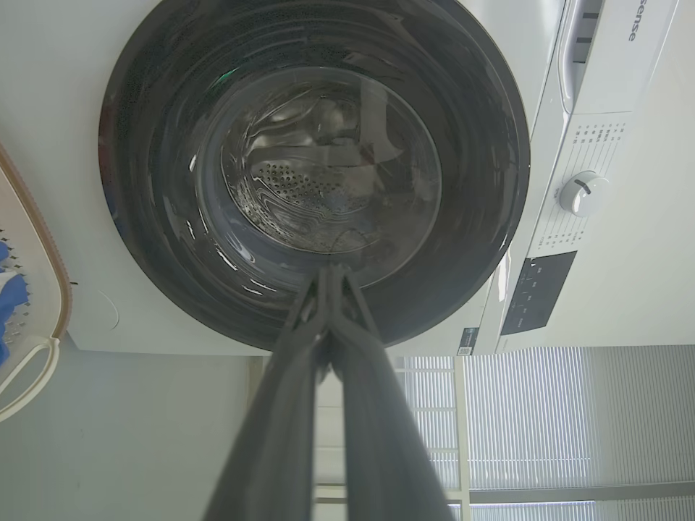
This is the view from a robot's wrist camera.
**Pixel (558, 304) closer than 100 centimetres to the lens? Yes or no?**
Yes

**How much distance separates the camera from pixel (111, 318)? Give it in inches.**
It's about 23.2 inches away.

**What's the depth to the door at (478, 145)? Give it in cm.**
Roughly 40.4 centimetres.

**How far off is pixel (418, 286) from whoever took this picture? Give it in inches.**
I'd say 20.0 inches.

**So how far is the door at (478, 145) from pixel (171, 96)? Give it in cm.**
The distance is about 34.0 centimetres.

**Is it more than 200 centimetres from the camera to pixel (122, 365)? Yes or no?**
No

